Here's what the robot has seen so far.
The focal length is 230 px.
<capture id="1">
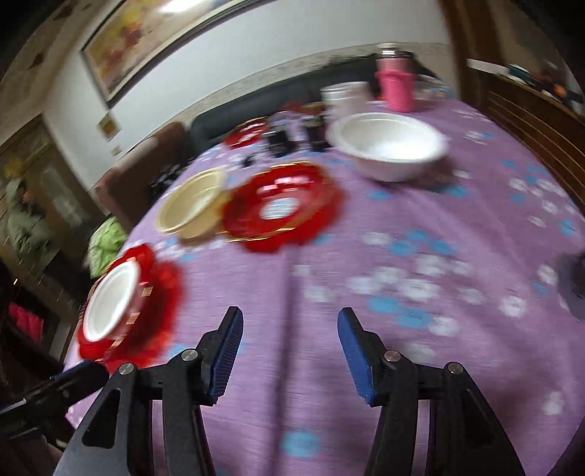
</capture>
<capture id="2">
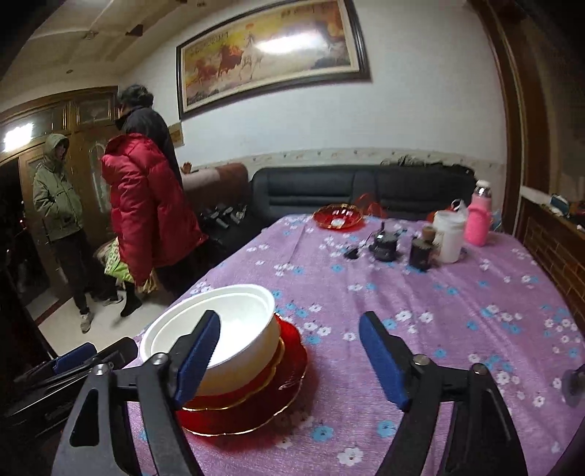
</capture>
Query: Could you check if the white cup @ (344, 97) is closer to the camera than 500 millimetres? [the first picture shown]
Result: Yep
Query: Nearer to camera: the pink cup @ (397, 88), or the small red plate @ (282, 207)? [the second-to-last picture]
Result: The small red plate
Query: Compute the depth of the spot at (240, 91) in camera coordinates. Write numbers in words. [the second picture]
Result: One thousand six hundred sixty-six millimetres
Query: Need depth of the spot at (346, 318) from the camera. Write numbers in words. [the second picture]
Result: Three hundred fifty-four millimetres
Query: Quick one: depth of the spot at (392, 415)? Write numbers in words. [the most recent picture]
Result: One hundred ninety millimetres
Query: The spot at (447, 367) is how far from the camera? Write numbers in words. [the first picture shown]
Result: Sixty-four millimetres
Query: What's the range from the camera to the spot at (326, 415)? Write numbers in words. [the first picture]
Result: One hundred twenty-four millimetres
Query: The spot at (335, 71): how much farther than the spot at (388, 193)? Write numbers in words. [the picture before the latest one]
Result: Eight hundred forty-two millimetres
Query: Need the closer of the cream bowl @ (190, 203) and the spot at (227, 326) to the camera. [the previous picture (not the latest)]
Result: The spot at (227, 326)
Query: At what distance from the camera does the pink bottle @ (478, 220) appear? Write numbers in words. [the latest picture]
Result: Four hundred sixty-six millimetres
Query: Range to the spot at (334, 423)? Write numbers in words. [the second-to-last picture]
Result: One hundred nineteen millimetres
